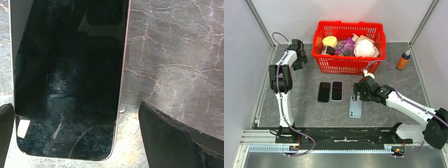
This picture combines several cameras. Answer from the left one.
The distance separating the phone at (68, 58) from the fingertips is 33 mm.
